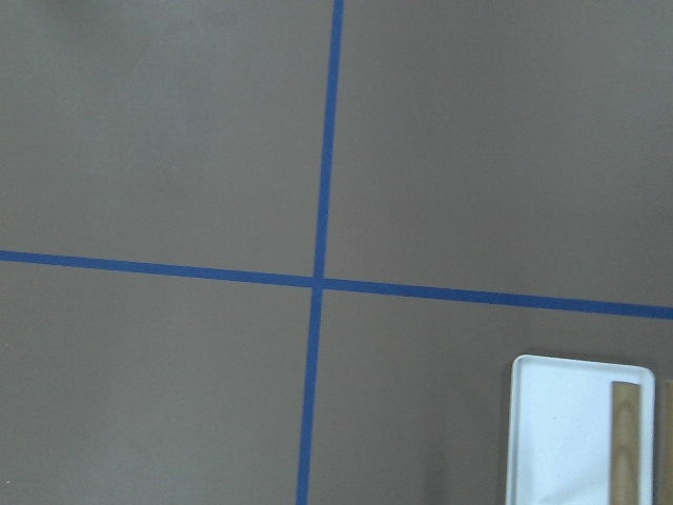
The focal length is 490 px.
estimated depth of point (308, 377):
41.6 cm.
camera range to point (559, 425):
38.2 cm.
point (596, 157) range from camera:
38.7 cm.
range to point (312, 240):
42.0 cm.
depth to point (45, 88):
46.7 cm.
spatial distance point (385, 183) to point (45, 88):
34.0 cm.
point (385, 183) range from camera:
41.2 cm.
